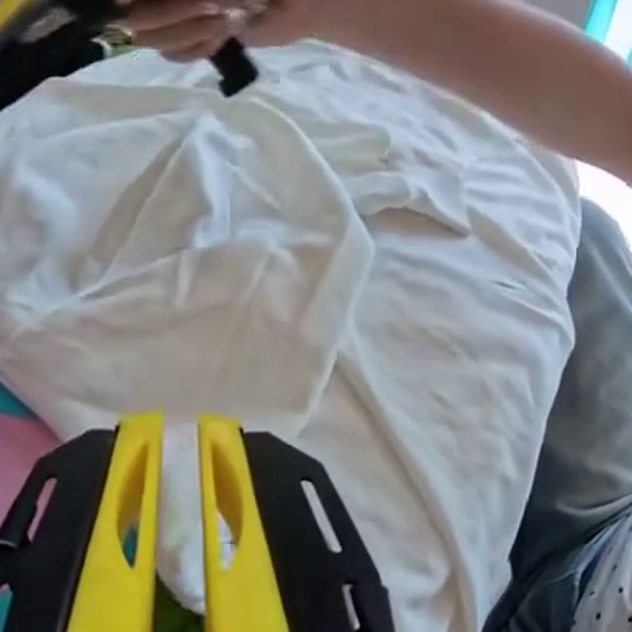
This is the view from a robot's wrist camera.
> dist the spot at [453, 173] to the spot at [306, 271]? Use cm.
21.7 cm
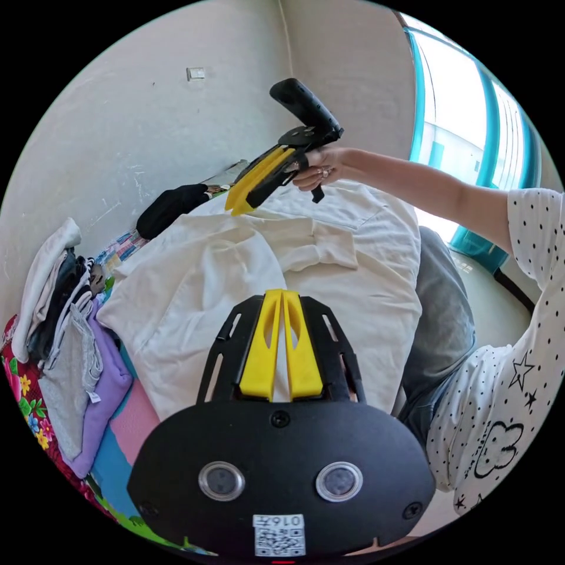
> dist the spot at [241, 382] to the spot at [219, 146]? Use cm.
120.1 cm
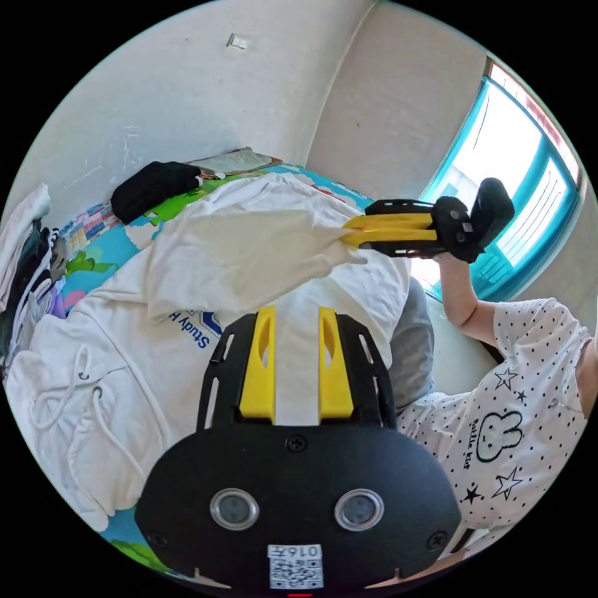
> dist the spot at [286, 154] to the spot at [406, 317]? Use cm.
151.3 cm
